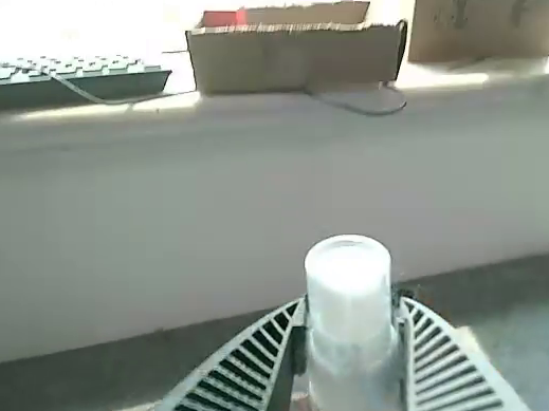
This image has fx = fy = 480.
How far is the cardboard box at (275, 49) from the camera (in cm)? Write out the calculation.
Actual size ≈ 17.7 cm
Endpoints: (191, 55), (404, 40)
Size in the image = √((404 − 191)² + (55 − 40)²) = 214 px
Distance from the camera = focal length × actual size / size in the image = 480 × 17.7 / 214 = 39.7 cm
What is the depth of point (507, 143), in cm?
58.0
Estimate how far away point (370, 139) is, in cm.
52.2
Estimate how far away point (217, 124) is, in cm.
43.6
